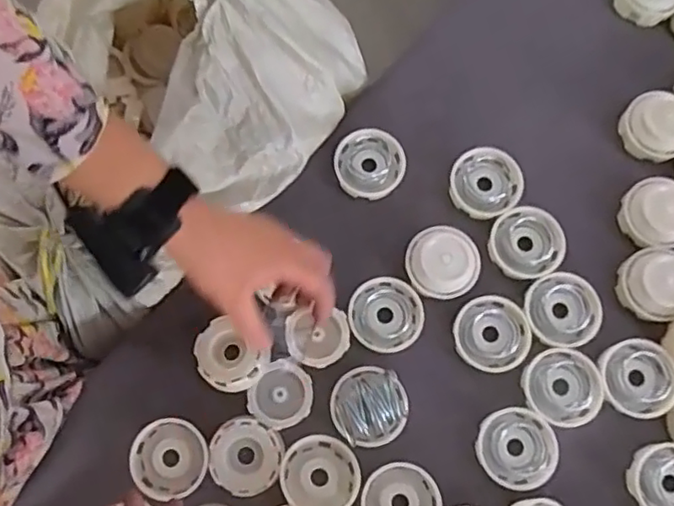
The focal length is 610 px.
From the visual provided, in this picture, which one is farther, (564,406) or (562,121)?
(562,121)

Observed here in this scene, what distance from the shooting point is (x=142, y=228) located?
400mm

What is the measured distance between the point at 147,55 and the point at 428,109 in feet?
1.006

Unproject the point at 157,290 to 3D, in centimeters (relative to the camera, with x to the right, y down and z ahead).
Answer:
(-16.7, 3.5, 55.9)

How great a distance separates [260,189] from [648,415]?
39.8cm

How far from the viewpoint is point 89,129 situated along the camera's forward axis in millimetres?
372

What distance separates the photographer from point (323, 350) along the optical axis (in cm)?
55.7

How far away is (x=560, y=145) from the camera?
63.4 cm

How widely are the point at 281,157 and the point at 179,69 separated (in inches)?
4.76

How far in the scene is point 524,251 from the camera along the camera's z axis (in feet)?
1.910

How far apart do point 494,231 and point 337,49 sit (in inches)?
9.08

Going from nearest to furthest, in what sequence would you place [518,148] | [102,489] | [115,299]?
[102,489] < [115,299] < [518,148]

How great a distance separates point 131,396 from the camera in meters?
0.540

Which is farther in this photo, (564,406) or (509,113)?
(509,113)

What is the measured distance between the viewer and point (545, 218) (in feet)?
1.908

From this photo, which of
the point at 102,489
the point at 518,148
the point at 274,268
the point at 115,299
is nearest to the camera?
the point at 274,268

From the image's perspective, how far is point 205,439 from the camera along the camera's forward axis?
0.524 meters

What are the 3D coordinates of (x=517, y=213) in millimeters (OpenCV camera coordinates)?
(169, -37, 586)

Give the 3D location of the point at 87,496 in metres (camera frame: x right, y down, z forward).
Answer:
(-0.215, 0.209, 0.515)

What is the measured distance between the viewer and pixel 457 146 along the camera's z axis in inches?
25.00

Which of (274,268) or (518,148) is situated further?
(518,148)

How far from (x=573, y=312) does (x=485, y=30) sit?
0.298 meters

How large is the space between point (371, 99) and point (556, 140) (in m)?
0.192
